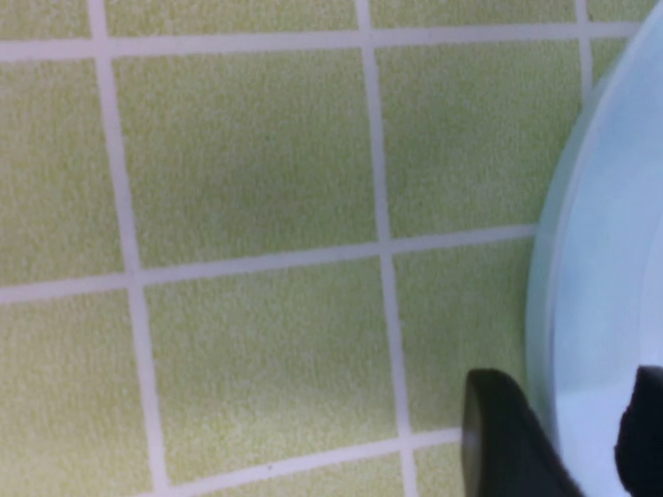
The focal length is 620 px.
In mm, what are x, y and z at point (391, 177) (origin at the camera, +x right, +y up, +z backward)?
(16, 20, -161)

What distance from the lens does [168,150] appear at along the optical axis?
0.148m

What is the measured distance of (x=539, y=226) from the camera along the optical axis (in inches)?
6.71

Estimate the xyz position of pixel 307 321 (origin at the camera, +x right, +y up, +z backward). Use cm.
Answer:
(-0.5, -1.6, -15.7)

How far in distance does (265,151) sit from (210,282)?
0.114ft

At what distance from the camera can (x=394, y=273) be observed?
0.162m

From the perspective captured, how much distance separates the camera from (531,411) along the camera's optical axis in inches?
3.68

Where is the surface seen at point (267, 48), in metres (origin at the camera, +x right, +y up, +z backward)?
(-0.015, 0.051, -0.153)

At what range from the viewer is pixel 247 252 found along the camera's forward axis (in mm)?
153

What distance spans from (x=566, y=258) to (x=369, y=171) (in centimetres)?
5.6

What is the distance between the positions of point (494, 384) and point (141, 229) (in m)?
0.089

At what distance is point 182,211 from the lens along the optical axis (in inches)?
5.89

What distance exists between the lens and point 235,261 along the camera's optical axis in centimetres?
15.3

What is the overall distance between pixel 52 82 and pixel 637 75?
14.7 cm

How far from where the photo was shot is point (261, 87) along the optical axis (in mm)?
153

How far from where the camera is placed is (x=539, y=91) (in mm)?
168

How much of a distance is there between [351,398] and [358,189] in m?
0.053

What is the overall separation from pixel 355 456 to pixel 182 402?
46mm
